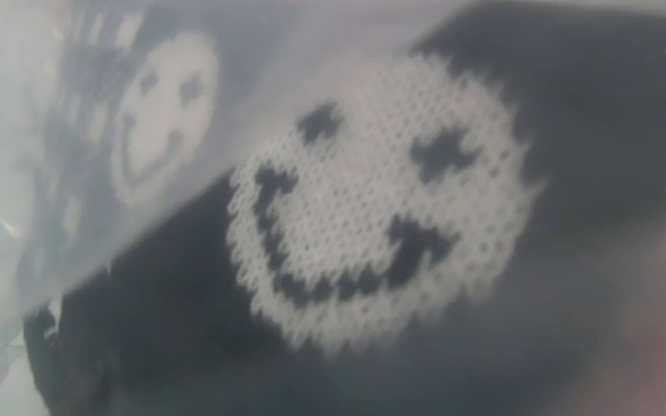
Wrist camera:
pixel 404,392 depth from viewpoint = 7.6 cm
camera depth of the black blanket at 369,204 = 8.0 cm
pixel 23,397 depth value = 41.3 cm
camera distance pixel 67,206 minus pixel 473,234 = 8.5 cm
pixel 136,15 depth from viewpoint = 15.1 cm
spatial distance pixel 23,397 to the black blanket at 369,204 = 55.4 cm
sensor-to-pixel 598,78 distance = 7.4 cm
